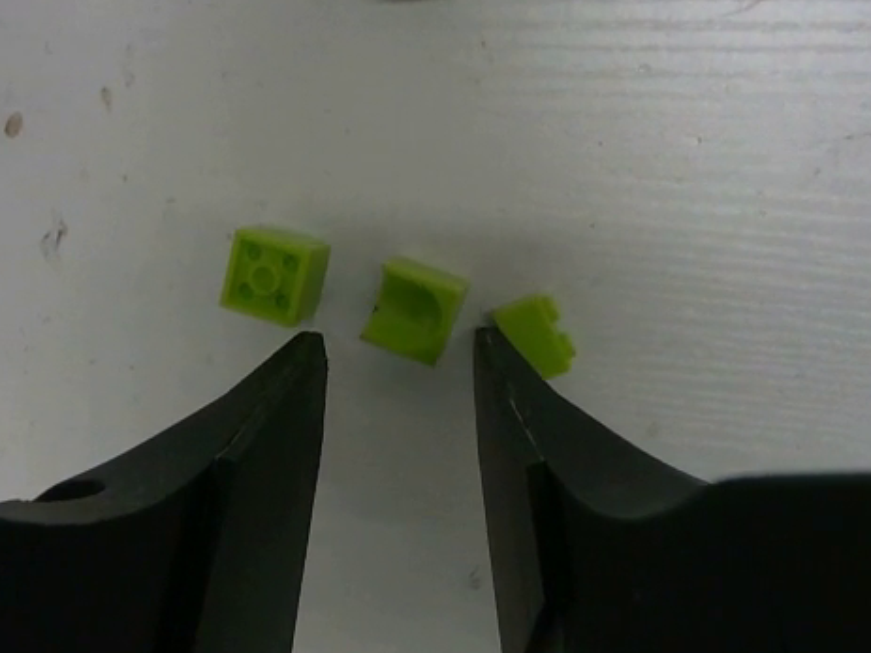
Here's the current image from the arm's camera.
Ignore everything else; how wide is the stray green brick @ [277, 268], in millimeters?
20mm
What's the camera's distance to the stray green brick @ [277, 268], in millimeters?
147mm
